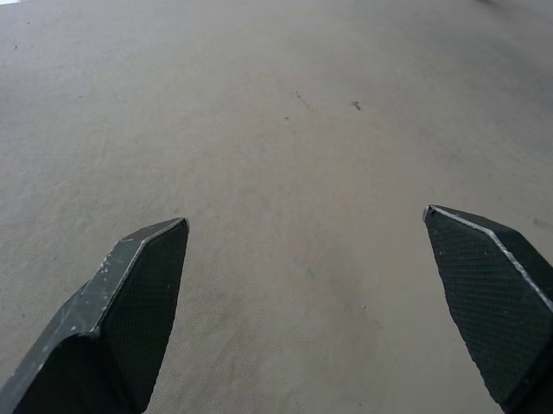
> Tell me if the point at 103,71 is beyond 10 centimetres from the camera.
Yes
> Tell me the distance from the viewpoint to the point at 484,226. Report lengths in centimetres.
7.5
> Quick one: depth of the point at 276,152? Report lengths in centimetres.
17.4
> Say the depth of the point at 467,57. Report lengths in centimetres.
28.7
